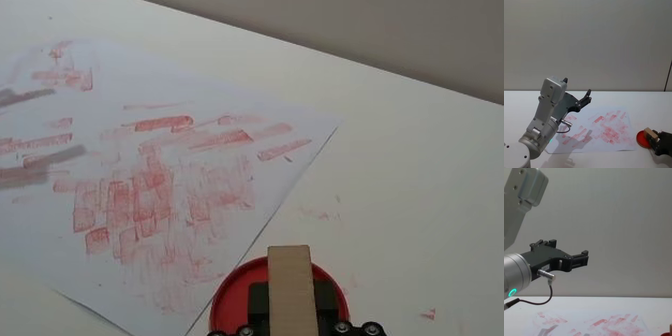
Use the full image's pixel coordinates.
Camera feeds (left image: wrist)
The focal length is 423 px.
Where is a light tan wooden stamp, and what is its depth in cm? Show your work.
Location: (292, 307)
Endpoints: (269, 313), (316, 311)
Size in the image = sqrt((316 - 269)^2 + (313 - 311)^2) = 47 px
True size ≈ 1.6 cm
Distance from the camera = focal length * true size / size in the image = 423 * 1.6 / 47 = 14.4 cm
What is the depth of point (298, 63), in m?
0.379
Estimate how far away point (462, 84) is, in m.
0.370
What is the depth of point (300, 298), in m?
0.152
